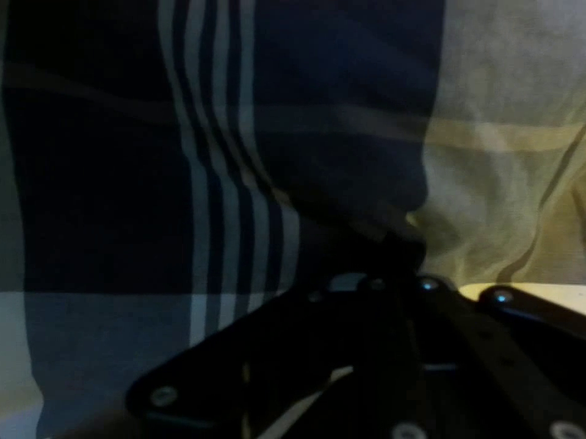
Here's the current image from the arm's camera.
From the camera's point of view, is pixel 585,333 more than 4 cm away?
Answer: Yes
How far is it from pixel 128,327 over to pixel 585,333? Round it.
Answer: 14 cm
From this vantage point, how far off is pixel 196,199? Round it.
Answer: 15 cm
